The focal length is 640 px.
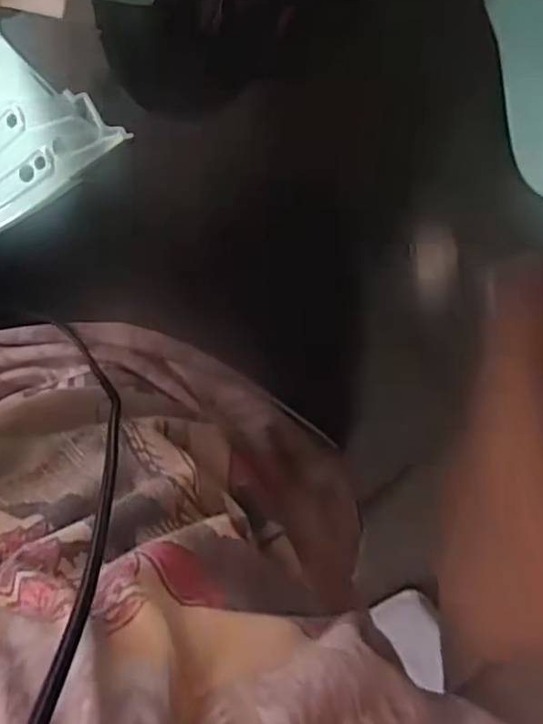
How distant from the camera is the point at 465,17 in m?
0.80

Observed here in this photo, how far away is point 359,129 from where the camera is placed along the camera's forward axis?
0.91 metres

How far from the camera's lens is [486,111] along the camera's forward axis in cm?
84.6

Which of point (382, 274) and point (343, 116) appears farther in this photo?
point (343, 116)

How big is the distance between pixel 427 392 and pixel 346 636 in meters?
0.51

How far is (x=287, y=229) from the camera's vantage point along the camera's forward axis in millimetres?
829

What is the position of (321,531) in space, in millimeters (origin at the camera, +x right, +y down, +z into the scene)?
(26, 97, 471)

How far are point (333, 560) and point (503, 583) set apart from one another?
0.373ft

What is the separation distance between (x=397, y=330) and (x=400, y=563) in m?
0.24

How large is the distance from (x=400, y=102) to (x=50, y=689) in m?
0.85

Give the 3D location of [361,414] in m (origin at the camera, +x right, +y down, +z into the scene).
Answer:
(0.098, 0.044, 0.822)

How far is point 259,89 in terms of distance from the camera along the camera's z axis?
754 millimetres

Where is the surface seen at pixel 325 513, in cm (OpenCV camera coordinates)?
(3.0, 9.0, 48.8)

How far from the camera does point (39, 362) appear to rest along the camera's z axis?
0.47m

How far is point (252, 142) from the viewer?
783mm

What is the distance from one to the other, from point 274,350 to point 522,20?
1.763ft

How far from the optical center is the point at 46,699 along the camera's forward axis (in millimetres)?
201

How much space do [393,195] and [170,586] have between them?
73.5cm

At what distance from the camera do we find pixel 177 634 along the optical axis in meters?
0.29
